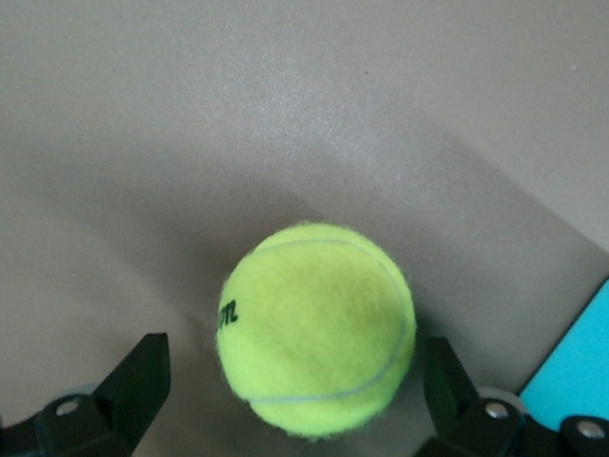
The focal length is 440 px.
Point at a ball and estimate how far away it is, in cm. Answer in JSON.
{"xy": [316, 325], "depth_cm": 13.1}
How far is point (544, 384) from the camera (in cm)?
18.0
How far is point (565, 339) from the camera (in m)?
0.187
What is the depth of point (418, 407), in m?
0.186
